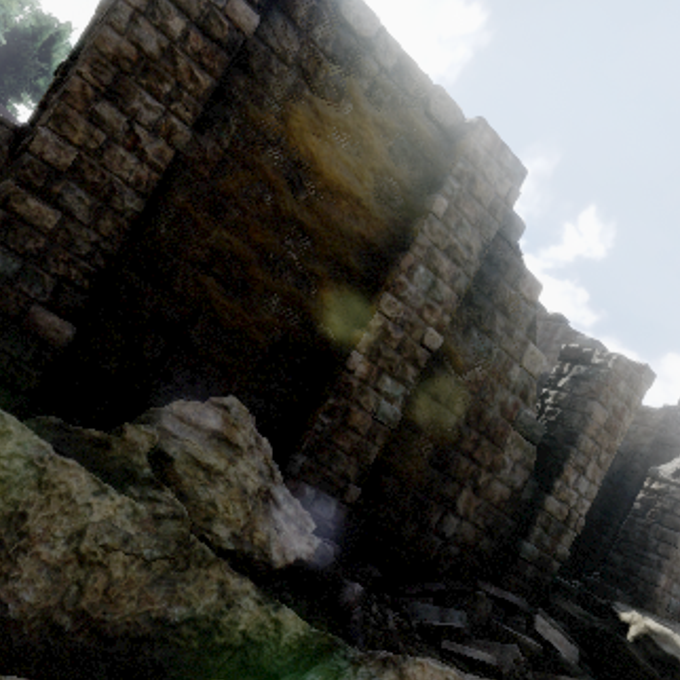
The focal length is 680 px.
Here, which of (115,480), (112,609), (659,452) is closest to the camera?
(112,609)

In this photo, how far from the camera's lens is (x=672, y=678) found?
9.66 meters

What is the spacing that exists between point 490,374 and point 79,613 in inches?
316

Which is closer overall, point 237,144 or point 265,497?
point 265,497

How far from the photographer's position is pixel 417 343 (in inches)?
405

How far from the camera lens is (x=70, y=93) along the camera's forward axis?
7532 mm

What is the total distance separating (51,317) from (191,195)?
2.30 meters

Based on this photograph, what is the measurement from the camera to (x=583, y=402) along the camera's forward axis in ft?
42.6

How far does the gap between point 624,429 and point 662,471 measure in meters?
3.68

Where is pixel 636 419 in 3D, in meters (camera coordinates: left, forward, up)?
(-10.30, 23.43, -2.84)

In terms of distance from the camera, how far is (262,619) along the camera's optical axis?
626 centimetres

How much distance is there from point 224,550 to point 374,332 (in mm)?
4378

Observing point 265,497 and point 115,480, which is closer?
point 115,480

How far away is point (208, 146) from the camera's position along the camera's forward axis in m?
8.65

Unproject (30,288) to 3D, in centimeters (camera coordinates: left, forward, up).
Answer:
(339, 746, 54)

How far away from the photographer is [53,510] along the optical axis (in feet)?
18.5

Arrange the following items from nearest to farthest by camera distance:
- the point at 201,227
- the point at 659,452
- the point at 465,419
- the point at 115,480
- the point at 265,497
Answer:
the point at 115,480
the point at 265,497
the point at 201,227
the point at 465,419
the point at 659,452

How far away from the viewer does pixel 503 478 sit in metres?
12.2

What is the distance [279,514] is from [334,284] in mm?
3866

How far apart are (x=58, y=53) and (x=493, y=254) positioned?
2680 inches

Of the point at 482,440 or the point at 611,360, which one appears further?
the point at 611,360

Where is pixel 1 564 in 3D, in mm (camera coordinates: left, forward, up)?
(2756, 5300, -1840)

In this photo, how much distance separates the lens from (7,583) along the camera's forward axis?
207 inches
